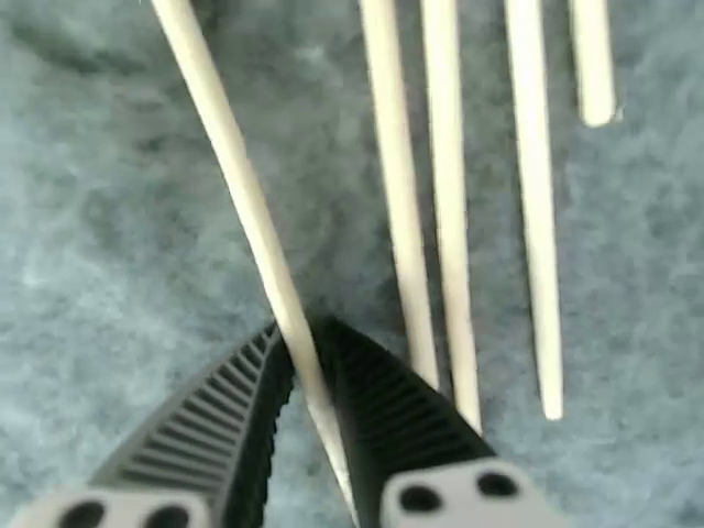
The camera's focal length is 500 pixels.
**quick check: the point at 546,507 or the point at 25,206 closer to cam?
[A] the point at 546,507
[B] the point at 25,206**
A

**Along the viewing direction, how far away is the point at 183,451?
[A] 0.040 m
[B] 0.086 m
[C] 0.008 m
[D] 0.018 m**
B

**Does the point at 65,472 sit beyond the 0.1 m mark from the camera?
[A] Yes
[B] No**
A

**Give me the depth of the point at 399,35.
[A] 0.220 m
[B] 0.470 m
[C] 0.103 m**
C

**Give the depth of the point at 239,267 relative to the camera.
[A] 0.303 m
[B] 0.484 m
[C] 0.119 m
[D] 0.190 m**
C

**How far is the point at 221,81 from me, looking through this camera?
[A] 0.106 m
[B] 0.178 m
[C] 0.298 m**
A

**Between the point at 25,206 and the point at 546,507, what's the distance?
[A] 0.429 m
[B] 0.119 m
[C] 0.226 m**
B

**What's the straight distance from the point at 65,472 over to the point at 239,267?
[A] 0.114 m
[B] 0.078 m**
B

